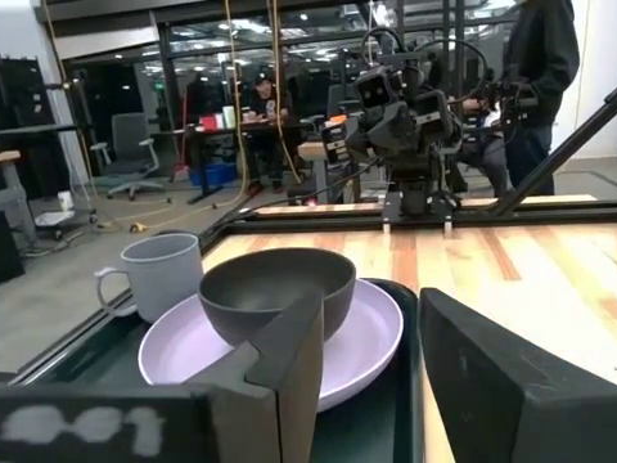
Seen from the camera, which is farther off, the surface at (422, 169) or the surface at (26, 279)? Answer in a sentence.
The surface at (26, 279), it's more distant.
Which is closest to the camera between the surface at (414, 350) and the surface at (94, 237)? Answer in a sentence.
That would be the surface at (414, 350).
distance camera the surface at (206, 254)
Tell me briefly.
744 millimetres or so.
